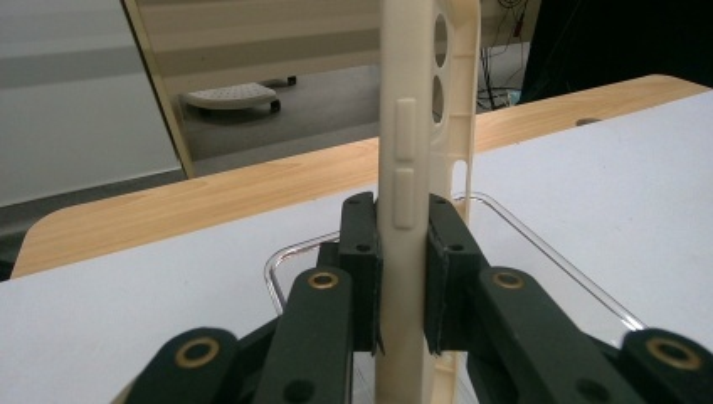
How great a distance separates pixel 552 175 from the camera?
0.995ft

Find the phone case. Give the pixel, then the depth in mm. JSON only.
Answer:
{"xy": [421, 169], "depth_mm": 82}

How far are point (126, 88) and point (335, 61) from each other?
0.68 meters

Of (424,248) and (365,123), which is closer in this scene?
(424,248)

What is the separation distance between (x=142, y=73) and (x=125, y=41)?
91mm

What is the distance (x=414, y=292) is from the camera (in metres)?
0.09

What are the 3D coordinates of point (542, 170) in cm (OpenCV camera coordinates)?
(15.7, -2.6, 30.9)

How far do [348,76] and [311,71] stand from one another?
33.81 inches

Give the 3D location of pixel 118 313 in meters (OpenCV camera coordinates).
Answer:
(-0.130, 0.061, 0.197)

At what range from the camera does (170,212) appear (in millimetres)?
292

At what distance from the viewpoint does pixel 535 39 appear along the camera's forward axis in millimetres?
1315

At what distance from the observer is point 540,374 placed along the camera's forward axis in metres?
0.05

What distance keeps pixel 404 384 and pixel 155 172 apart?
4.496 ft

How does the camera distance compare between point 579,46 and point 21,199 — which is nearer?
point 21,199

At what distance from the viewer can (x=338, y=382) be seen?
4.8 centimetres

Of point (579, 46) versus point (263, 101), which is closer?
point (579, 46)

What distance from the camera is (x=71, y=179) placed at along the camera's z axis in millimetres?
1146

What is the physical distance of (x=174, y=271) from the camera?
219mm
